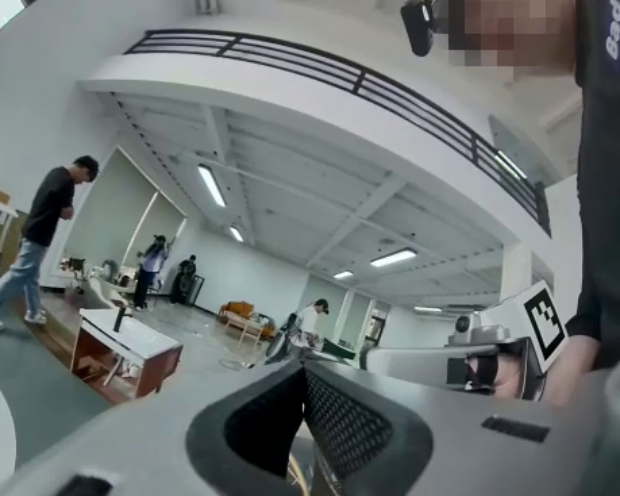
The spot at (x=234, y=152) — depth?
Maybe 96.0 in.

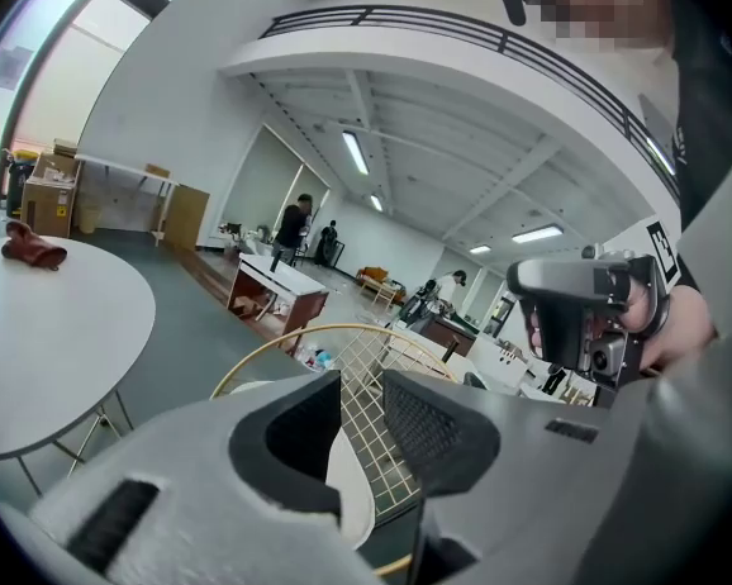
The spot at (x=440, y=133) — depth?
Maybe 68.1 in.

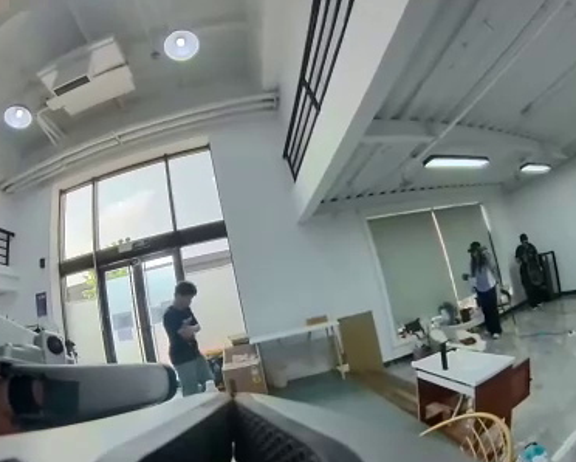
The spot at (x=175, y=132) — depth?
Maybe 163.1 in.

